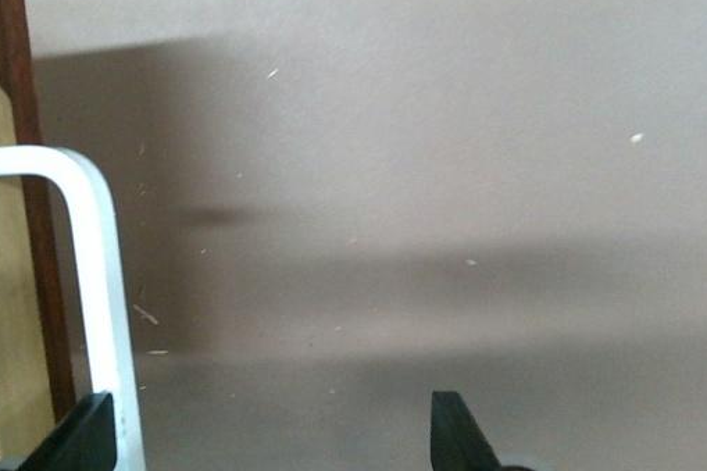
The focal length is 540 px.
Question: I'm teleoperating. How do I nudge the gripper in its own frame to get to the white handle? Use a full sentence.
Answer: Along the gripper's own axes, the white handle is offset from the fingertips by 51mm left, 71mm up and 11mm back.

